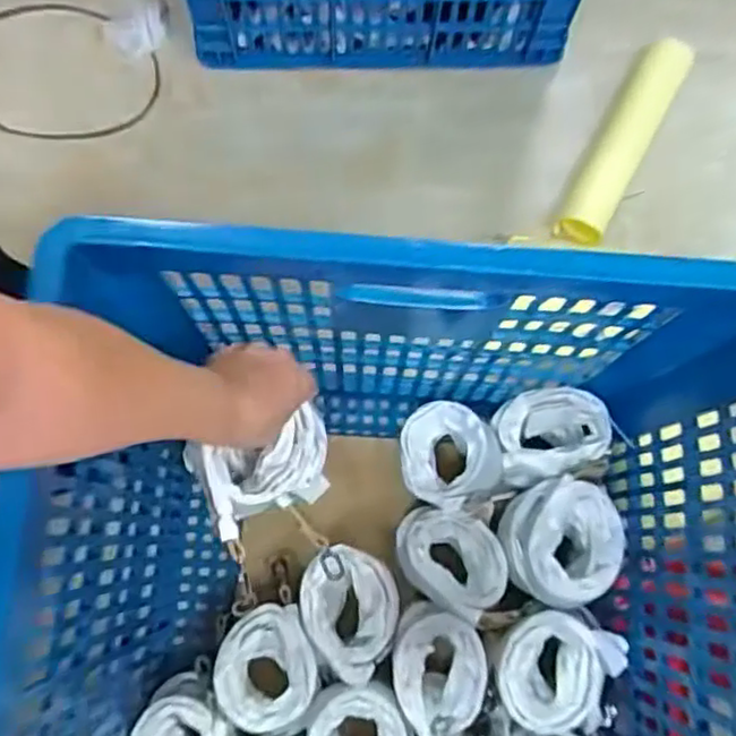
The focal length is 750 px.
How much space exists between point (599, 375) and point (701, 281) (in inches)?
9.40

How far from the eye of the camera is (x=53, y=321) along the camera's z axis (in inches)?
12.64

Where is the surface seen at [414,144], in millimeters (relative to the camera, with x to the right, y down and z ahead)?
(59, -282, 943)

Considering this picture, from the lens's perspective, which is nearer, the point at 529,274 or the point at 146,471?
the point at 529,274

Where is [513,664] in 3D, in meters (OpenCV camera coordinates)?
(0.125, 0.255, 0.643)

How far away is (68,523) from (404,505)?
1.318ft

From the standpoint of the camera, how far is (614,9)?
104.9cm

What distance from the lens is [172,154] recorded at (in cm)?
93.1

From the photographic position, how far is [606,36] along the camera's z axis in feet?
3.426

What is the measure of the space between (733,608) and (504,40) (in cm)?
69.8

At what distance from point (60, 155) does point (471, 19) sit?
51.8cm

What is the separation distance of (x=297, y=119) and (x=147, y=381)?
63.8 centimetres

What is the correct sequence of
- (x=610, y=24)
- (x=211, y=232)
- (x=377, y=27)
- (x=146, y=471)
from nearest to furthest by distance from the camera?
(x=211, y=232)
(x=146, y=471)
(x=377, y=27)
(x=610, y=24)

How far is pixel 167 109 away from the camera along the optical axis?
92.4 centimetres

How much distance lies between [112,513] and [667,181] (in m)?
0.811

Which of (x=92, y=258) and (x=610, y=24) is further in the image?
(x=610, y=24)

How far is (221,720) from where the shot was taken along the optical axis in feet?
2.176

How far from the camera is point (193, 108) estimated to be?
36.58 inches

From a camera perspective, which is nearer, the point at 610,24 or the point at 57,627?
the point at 57,627

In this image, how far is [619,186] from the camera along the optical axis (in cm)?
90.3

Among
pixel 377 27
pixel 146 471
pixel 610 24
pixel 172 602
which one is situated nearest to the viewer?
pixel 146 471

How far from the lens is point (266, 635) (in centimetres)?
72.2

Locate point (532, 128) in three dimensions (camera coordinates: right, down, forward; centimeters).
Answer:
(20.5, -29.7, 92.7)
